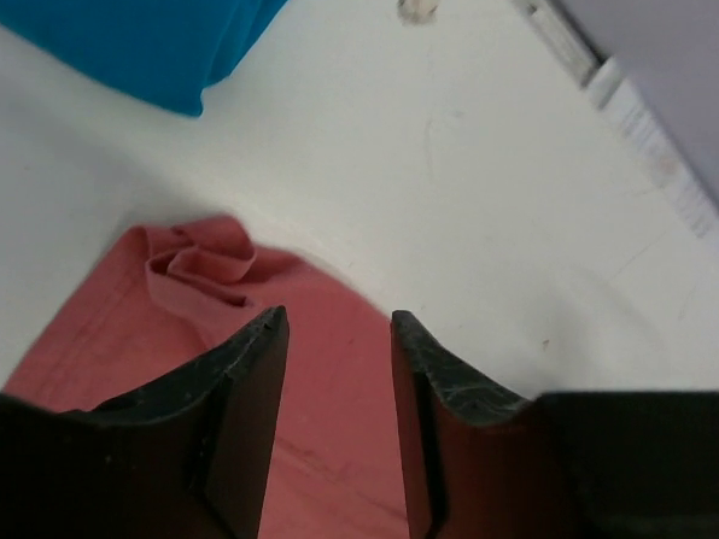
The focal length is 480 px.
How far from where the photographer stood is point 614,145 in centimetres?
37.2

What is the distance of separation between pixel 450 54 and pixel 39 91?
0.23 metres

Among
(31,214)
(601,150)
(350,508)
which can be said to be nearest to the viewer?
(31,214)

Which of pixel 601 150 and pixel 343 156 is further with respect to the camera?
pixel 601 150

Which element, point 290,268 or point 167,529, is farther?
point 290,268

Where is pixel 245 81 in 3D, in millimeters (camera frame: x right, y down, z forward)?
(-61, -100, 249)

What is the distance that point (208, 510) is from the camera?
0.07 meters

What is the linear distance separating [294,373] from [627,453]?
0.27 m

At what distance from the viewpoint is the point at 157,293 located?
217mm

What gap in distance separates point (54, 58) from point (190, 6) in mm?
70

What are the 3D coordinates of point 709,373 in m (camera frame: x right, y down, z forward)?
(0.365, 0.108, 0.493)

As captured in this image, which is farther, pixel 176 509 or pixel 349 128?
pixel 349 128

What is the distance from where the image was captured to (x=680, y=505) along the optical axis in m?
0.03

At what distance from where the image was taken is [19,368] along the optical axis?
23.0 centimetres

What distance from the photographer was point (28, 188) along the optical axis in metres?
0.22

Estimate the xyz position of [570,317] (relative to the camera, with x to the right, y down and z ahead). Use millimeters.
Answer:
(172, 40, 388)

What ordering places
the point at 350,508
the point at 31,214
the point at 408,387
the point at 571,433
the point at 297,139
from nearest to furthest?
the point at 571,433 → the point at 408,387 → the point at 31,214 → the point at 297,139 → the point at 350,508

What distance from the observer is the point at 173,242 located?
24.0cm

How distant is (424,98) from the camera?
29.5 cm

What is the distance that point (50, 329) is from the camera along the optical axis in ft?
0.76

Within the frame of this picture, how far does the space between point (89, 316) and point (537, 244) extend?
0.983 feet

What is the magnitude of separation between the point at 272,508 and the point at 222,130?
0.23 meters

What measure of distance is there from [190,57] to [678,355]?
498mm
